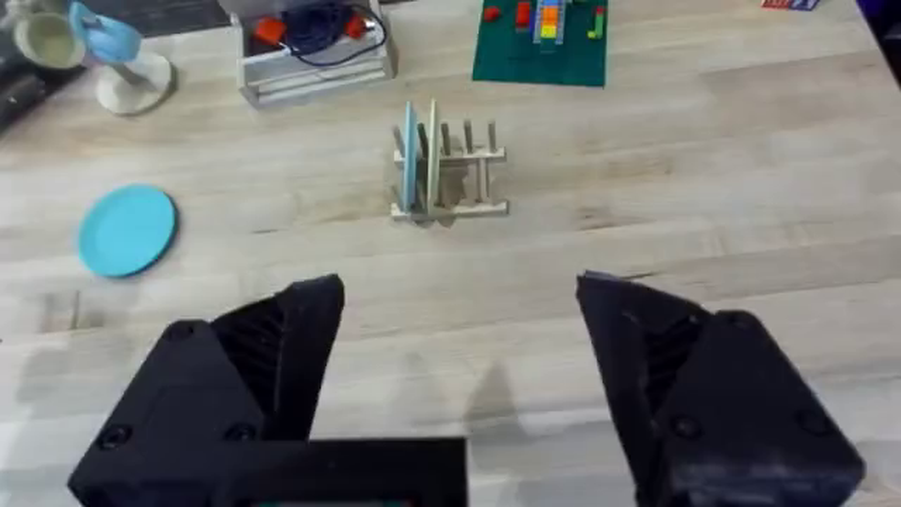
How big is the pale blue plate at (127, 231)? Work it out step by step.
Actual span ≈ 11.4 cm
Edge pixels: (85, 264), (167, 198)
Span in the image = √((167 − 85)² + (264 − 198)²) = 105 px
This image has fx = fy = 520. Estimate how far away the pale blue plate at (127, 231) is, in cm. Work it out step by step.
Depth = focal length × actual span ÷ span in the image = 520 × 11.4 ÷ 105 = 56.5 cm
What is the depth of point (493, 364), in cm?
51.0
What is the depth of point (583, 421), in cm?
48.3
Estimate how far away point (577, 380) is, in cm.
49.7
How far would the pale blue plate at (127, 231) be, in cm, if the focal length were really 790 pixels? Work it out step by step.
Depth = focal length × actual span ÷ span in the image = 790 × 11.4 ÷ 105 = 85.8 cm
